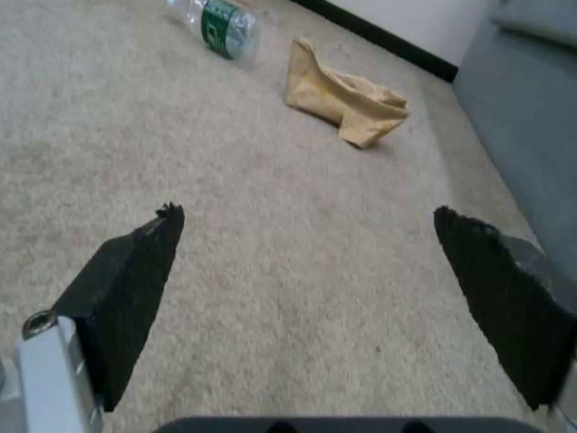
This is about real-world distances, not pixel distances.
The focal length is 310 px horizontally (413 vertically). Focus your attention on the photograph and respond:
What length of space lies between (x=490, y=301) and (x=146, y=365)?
0.155 metres

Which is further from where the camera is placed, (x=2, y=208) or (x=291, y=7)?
(x=291, y=7)

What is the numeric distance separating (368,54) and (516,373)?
3.346ft

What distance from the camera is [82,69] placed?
338mm

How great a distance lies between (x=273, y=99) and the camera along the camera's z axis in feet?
1.534

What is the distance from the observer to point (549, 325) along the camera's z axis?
0.246 feet

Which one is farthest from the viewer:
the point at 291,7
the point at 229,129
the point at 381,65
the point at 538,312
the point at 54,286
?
the point at 291,7

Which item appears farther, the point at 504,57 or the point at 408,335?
the point at 504,57

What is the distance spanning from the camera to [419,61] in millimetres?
1154

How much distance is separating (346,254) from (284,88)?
309 millimetres

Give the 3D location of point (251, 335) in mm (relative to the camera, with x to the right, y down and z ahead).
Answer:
(-23, 56, 191)

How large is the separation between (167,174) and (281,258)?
0.115 metres

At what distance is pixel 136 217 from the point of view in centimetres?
22.3

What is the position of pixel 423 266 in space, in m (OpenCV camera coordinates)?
(0.135, 0.038, 0.307)

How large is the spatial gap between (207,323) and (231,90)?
312 millimetres

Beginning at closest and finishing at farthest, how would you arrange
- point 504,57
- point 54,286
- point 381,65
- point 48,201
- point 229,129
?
point 54,286 → point 48,201 → point 229,129 → point 504,57 → point 381,65

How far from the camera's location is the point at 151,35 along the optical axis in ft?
1.563

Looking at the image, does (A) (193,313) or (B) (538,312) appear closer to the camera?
(B) (538,312)

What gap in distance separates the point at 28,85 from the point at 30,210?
148mm

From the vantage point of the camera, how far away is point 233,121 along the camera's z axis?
0.376 m

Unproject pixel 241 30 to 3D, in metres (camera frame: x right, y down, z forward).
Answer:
(-0.074, -0.221, 0.485)

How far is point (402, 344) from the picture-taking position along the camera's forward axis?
22.9cm

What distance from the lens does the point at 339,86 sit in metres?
0.453
